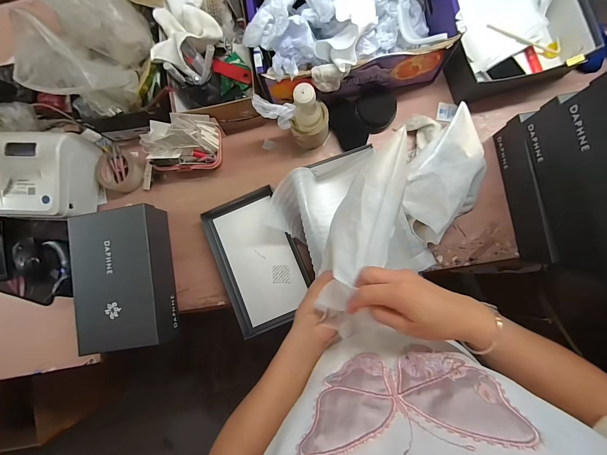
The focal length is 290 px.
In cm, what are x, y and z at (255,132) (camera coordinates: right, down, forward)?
(-11.7, -23.2, 70.8)

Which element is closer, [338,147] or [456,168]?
[456,168]

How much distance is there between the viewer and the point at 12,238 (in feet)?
2.410

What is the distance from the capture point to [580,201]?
0.480 meters

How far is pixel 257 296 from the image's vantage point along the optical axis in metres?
0.683

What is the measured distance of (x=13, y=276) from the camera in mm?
728

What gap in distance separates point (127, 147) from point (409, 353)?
0.758 meters

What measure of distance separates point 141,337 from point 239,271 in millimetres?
237

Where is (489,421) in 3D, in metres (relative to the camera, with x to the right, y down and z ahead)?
(0.145, 0.151, 0.228)

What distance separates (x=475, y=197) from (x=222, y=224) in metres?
0.573

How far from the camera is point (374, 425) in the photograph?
0.821 feet

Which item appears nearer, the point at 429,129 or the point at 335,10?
the point at 335,10

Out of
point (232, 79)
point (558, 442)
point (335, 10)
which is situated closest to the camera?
point (558, 442)

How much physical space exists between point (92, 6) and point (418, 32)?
64.2 cm

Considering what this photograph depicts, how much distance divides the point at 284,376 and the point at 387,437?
185mm

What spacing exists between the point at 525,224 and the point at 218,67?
76.7 centimetres

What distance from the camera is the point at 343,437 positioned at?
242mm

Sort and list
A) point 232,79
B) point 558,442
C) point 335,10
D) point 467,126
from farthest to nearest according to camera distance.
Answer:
1. point 232,79
2. point 467,126
3. point 335,10
4. point 558,442

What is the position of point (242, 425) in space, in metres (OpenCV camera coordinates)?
(-0.077, 0.252, 0.373)

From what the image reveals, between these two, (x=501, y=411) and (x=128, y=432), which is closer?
(x=501, y=411)

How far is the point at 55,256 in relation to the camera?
0.708 m

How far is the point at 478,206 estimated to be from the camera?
25.47 inches

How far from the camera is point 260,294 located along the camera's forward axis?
68.3 cm
